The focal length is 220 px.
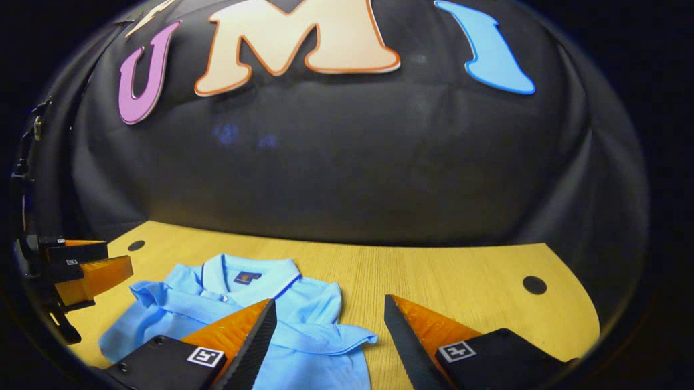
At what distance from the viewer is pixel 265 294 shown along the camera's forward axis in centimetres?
25.3

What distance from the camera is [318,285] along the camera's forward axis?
0.941 ft

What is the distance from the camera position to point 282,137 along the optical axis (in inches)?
12.97

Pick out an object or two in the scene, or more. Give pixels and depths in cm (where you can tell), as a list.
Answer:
- table (471, 285): 25.7 cm
- shirt (310, 379)

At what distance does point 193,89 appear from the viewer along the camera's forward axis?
280mm

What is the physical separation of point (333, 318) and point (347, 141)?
282mm

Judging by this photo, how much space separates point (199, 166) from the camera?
35.1 cm

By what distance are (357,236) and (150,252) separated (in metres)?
0.48

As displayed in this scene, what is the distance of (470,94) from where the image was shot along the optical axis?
27.6 cm

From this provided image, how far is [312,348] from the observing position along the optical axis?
0.538 ft

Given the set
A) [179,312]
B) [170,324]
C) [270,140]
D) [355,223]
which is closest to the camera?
[170,324]

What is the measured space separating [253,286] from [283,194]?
0.19m

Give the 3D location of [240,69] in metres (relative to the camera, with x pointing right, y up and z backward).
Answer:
(-0.178, 0.255, -0.280)

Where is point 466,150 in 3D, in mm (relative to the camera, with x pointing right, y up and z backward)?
(200, 86, -312)

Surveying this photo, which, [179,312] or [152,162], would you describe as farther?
[152,162]

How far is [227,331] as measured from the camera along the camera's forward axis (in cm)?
7.7

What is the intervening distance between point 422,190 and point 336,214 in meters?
0.16

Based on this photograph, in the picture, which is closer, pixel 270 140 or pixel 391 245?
pixel 270 140
